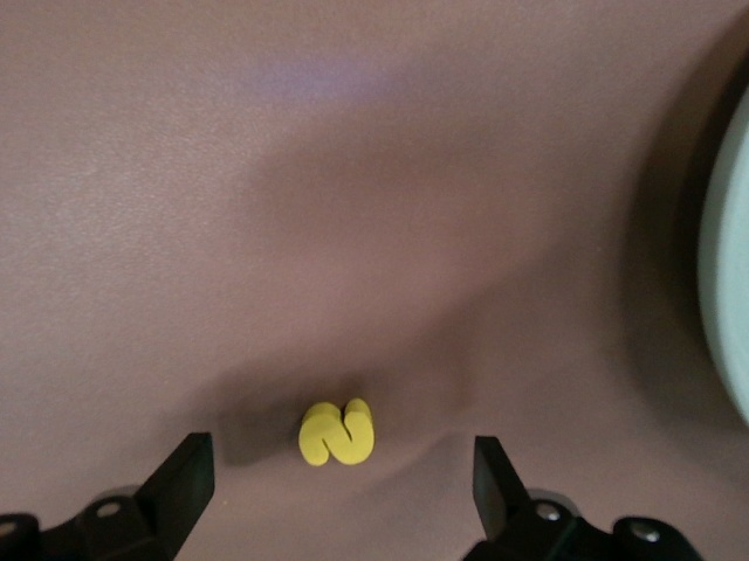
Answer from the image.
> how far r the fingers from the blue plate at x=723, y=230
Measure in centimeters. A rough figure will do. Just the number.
13
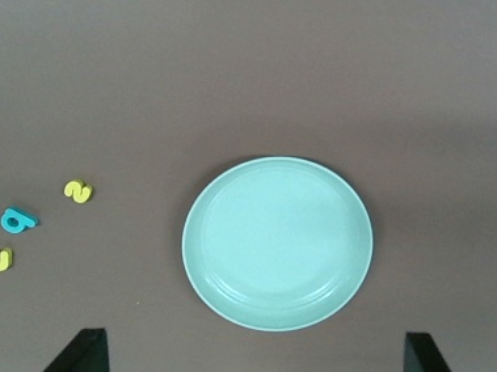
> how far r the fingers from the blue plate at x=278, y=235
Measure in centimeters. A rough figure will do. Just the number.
38
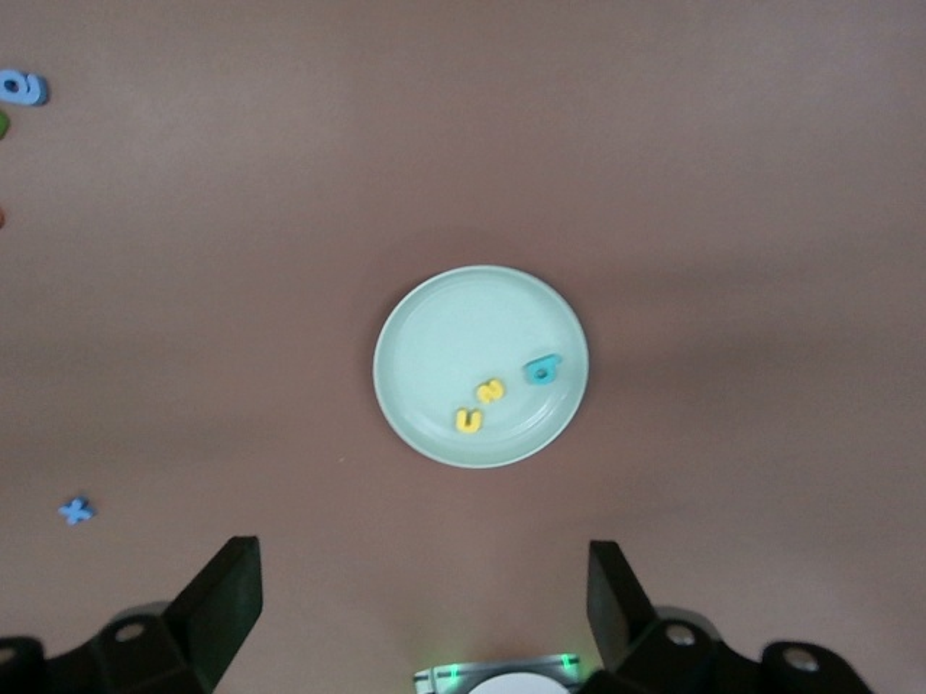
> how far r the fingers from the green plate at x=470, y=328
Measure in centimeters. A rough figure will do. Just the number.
37
